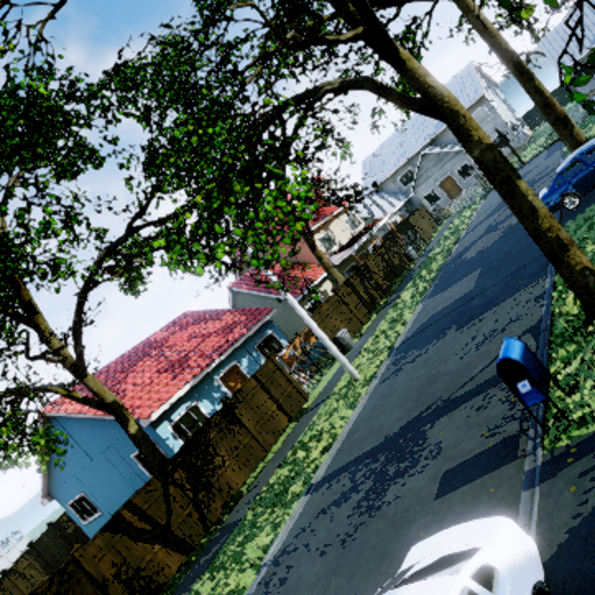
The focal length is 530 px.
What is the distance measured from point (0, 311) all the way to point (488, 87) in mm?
47710

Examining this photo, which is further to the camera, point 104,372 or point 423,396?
point 104,372

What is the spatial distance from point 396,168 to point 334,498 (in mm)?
43901

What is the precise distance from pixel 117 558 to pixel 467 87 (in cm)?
4689

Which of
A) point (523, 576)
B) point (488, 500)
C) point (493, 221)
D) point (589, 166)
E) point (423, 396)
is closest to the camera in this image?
point (523, 576)

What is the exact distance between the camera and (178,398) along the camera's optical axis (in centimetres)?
2421

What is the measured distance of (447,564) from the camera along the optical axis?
5.51 m

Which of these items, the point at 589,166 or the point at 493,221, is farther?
the point at 493,221

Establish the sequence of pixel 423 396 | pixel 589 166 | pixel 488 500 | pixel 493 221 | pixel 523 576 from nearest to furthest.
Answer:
pixel 523 576 → pixel 488 500 → pixel 423 396 → pixel 589 166 → pixel 493 221

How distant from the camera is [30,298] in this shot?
1727 centimetres

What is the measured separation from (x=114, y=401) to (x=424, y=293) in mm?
14071

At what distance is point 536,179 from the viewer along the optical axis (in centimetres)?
2840

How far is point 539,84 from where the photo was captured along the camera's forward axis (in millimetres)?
22531

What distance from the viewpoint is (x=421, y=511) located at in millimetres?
8867

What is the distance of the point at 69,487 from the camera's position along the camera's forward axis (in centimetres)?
2765

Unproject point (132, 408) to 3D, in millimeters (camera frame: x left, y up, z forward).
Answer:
(6792, -4594, 23205)

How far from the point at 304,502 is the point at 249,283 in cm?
2246

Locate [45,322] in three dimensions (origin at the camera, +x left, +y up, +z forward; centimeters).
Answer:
(786, -75, 1765)

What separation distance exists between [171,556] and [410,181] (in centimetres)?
4358

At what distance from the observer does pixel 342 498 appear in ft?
38.6

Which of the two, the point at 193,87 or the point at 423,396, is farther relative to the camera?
the point at 193,87

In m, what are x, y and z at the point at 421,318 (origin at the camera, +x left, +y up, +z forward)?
(-5.04, -0.78, 20.69)

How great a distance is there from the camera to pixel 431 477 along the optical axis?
9.57m
